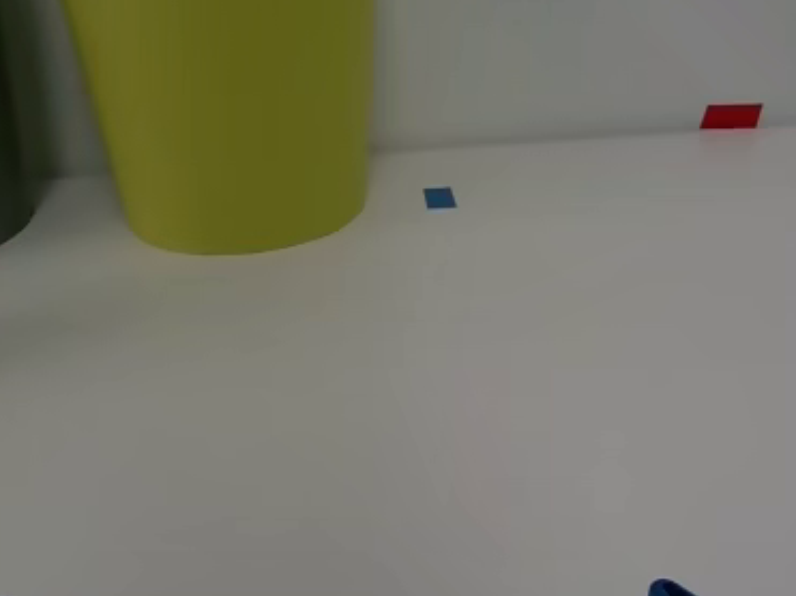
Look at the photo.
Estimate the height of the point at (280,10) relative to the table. ~13.3cm
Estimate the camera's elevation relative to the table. ~20.3cm
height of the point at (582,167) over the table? ~0.0cm
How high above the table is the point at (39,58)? ~8.7cm
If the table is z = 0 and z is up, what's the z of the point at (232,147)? ~6.5cm
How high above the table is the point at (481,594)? ~0.0cm
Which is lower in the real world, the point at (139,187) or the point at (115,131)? the point at (139,187)
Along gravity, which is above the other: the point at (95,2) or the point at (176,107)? the point at (95,2)
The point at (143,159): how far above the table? ~5.7cm
